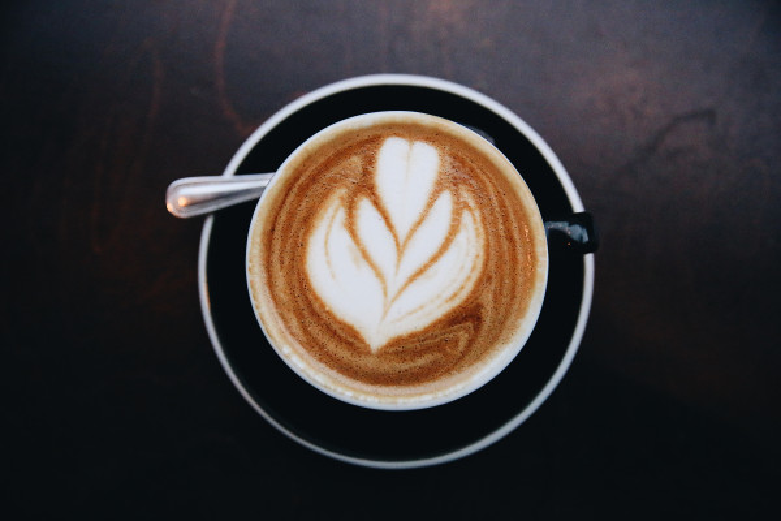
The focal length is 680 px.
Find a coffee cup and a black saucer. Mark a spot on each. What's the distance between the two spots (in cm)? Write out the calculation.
Coffee cup: pixel (397, 259), depth ≈ 24.1 cm
Black saucer: pixel (367, 423), depth ≈ 27.3 cm
Gap across the image ≈ 6.7 cm
Depth gap = 27.3 - 24.1 = 3.2 cm
Straight-line distance = √(gap across the image² + depth gap²) = √(6.7² + 3.2²) = 7.4 cm
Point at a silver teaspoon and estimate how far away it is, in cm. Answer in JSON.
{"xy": [212, 193], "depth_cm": 25.1}
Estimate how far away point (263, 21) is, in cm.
29.3
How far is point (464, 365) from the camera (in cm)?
24.3
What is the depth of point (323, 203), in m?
0.244
